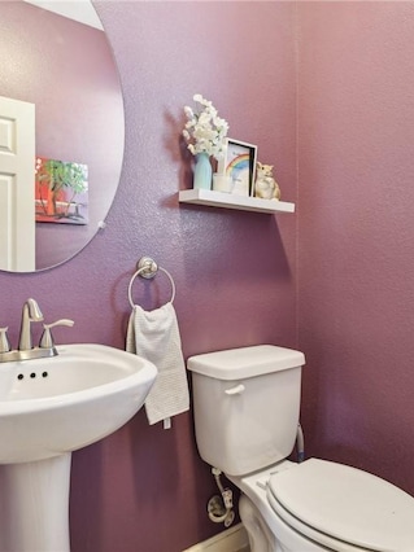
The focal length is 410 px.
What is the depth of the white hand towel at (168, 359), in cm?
127.2
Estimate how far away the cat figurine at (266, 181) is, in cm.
153.6
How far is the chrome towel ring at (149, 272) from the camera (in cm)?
129.5
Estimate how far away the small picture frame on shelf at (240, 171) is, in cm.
148.6
